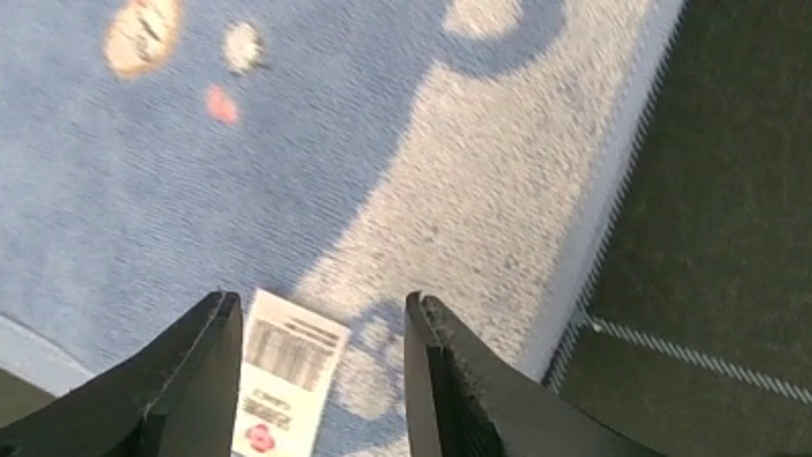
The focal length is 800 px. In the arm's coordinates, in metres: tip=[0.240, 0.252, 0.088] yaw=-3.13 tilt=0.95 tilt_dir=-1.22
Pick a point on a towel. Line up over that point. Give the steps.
Towel: at (296, 19)
Going straight down, the gripper lands at: (438, 291)
Offset right in the picture ≈ -0.042 m
Offset up in the picture ≈ 0.076 m
Picture right, in the arm's axes = (cos(yaw), sin(yaw)) = (cos(-3.13), sin(-3.13)) = (-1.000, -0.012)
Picture up, in the arm's axes = (-sin(yaw), cos(yaw)) = (0.012, -1.000)
Move = offset right × picture right + offset up × picture up = -0.042 × (-1.000, -0.012) + 0.076 × (0.012, -1.000) = (0.043, -0.075) m
New position = tip + move = (0.240, 0.252) + (0.043, -0.075) = (0.283, 0.177) m
Length of the move = √(0.043² + (-0.075)²) = 0.086 m
Already lined up (within 0.02 m)? 0.086 ≥ 0.02, so no
